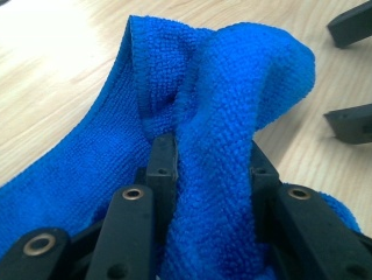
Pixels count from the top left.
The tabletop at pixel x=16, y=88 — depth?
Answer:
The camera is 17.4 centimeters from the tabletop at pixel x=16, y=88.
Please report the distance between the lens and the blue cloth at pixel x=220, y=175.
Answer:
Maybe 7.9 centimeters.
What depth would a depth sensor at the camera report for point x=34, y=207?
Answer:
Looks like 10.3 centimeters.
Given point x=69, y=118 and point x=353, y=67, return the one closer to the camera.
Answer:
Point x=69, y=118 is in front.
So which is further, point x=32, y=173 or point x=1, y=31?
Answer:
Point x=1, y=31 is deeper.
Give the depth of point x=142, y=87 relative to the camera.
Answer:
Approximately 11.1 centimeters.
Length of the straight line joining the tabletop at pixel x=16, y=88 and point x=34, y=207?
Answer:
It comes to 11.2 centimeters.
